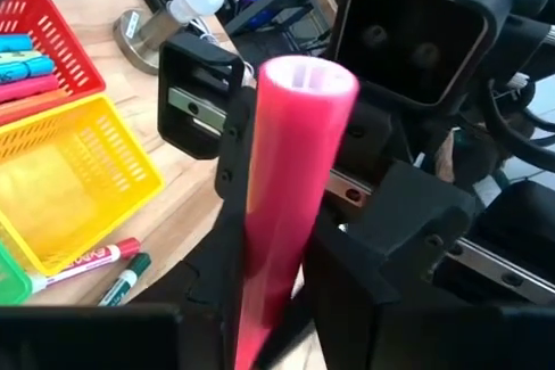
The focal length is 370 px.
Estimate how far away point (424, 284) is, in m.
0.065
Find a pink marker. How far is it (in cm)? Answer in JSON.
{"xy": [106, 255], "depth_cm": 35.0}
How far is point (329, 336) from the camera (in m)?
0.081
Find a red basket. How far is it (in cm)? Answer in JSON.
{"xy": [25, 15], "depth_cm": 36.7}
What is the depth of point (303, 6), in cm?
254.8
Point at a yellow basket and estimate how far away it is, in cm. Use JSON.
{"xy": [58, 175], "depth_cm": 36.3}
